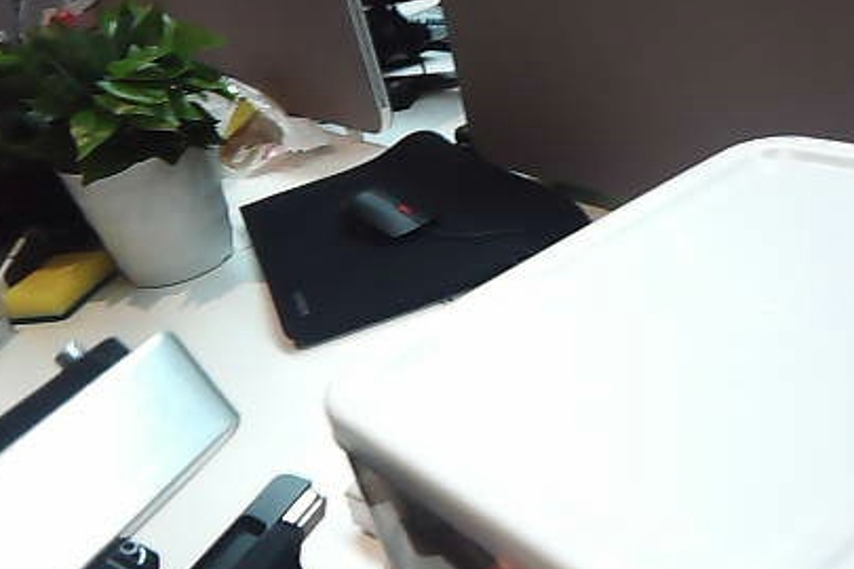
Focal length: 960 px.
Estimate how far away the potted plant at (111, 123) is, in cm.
91.7
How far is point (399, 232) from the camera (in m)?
0.87
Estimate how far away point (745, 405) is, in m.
0.18
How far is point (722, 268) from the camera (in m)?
0.23
